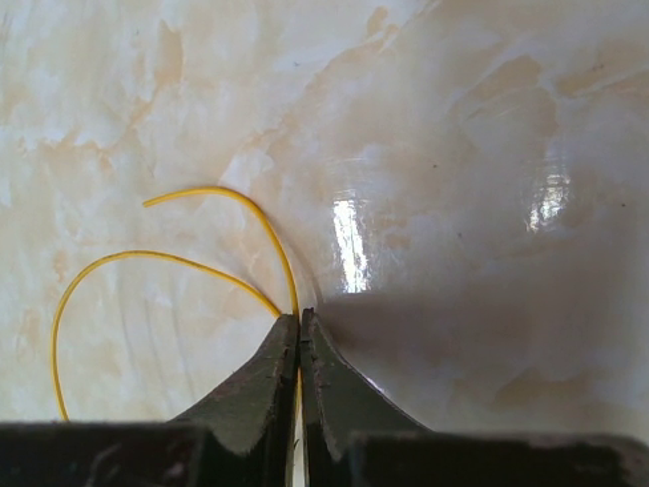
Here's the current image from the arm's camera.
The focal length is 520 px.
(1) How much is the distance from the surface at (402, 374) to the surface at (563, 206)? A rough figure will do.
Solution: About 6 centimeters.
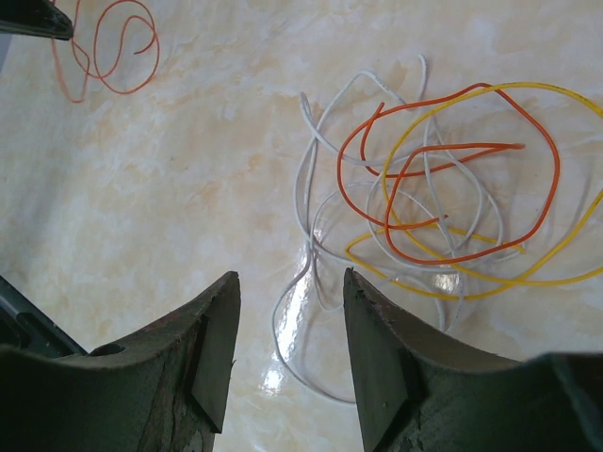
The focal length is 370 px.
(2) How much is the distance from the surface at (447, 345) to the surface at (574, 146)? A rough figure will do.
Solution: About 15 centimeters.
